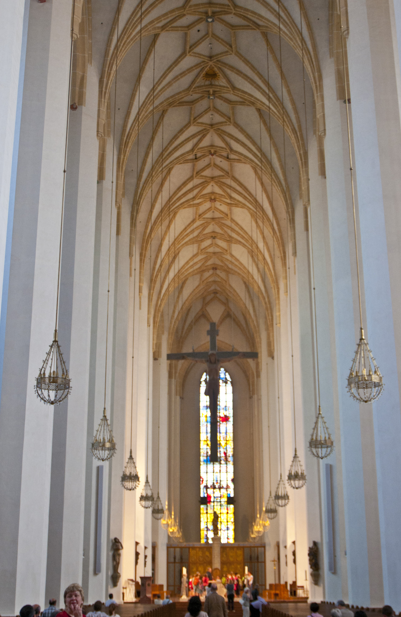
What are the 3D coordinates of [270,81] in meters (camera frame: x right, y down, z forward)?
(2.08, -6.69, 21.61)

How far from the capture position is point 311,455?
830 inches

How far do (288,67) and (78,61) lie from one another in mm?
6648

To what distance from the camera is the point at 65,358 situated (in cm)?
1471

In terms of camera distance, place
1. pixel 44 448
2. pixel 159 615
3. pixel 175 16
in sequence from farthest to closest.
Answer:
pixel 175 16 > pixel 159 615 > pixel 44 448

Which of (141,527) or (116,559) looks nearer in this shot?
(116,559)

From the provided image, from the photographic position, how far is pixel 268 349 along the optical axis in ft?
116

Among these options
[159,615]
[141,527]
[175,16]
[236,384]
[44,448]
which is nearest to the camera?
[44,448]

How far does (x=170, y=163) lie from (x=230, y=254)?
31.2 ft

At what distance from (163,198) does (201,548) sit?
61.4 feet

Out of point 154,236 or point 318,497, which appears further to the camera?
point 154,236

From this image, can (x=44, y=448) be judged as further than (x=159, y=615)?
No

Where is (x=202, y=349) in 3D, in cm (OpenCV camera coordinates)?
(12, 239, 4224)

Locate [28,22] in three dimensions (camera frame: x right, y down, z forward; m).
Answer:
(-3.03, -5.05, 13.00)

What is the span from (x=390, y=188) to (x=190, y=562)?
95.6ft

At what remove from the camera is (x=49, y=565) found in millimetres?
13619

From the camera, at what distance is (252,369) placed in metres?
41.6

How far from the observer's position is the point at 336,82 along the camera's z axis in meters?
16.3

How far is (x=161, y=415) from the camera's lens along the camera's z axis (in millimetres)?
34711

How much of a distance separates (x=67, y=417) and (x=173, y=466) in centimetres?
2620

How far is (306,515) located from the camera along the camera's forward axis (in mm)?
21749

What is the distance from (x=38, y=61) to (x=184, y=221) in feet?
62.2

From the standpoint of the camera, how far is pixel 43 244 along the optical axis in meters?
12.0
